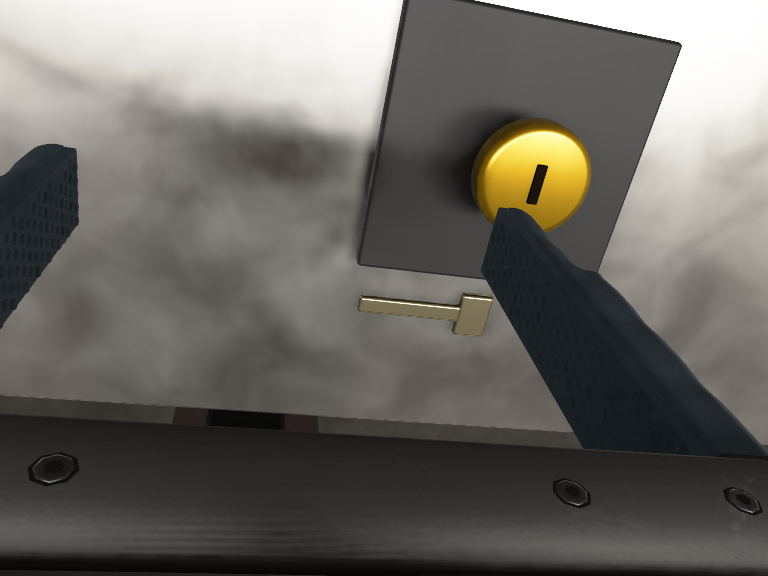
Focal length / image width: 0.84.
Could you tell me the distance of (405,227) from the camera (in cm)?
32.0

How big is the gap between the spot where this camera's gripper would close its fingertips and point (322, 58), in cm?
11.3

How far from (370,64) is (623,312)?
0.602 feet

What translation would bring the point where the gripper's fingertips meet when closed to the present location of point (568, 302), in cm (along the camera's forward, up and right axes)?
(-4.7, -2.7, 7.3)

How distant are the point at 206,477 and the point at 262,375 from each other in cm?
29.7

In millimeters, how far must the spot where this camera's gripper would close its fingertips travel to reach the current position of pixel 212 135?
114

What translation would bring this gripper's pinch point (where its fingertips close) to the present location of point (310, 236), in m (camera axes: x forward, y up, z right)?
(0.121, 0.003, -0.009)

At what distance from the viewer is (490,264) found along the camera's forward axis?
21.2cm

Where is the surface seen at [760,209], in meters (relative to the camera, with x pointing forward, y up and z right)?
(0.353, 0.043, 0.205)

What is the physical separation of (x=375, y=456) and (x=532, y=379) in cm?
32.5

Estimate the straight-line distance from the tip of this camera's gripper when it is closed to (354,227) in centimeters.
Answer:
12.3

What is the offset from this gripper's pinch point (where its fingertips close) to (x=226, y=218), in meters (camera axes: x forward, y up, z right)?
(0.111, 0.011, -0.049)

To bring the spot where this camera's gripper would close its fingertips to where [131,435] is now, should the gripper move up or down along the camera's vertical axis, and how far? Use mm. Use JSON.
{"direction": "down", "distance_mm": 40}

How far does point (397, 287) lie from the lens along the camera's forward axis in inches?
13.64

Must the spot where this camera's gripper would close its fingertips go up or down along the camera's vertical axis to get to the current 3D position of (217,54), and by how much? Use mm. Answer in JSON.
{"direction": "up", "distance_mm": 78}

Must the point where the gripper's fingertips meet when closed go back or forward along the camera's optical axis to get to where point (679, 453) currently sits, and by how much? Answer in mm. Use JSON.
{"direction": "back", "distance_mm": 92}

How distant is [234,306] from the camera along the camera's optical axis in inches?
13.35

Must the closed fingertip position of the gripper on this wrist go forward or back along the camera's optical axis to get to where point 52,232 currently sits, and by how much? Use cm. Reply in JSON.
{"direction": "back", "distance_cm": 3.4}

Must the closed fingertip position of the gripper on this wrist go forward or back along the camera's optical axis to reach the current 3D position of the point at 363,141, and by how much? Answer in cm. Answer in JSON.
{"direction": "forward", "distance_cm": 10.2}

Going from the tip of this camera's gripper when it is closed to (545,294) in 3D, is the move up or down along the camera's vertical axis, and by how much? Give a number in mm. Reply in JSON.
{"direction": "down", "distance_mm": 25}
